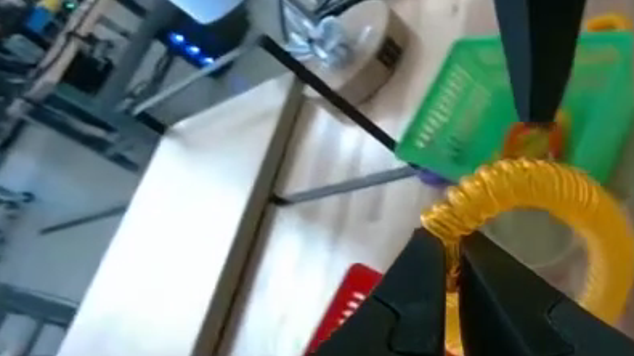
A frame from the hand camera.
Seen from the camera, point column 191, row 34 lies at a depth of 3.83 meters.
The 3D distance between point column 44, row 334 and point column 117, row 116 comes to 1.46 meters.
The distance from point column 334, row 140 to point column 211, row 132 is 0.18 meters.
